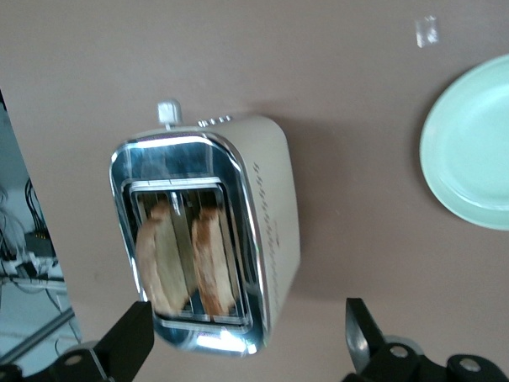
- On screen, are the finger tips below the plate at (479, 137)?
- yes
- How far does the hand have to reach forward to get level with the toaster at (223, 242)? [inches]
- 5.4in
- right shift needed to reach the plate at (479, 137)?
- yes
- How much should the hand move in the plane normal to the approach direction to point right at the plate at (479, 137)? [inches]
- 10.0in to the right / 3.8in up
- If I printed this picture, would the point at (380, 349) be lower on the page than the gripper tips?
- yes
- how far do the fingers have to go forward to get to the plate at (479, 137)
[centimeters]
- 22.6cm
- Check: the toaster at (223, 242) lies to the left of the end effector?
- yes
